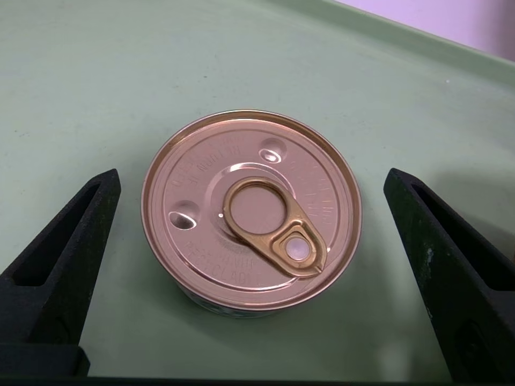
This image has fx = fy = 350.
| longest side of the gold pull-tab lid at [291, 247] | 0.035 m. |
| the small tin can at [252, 197] width across | 0.066 m. |
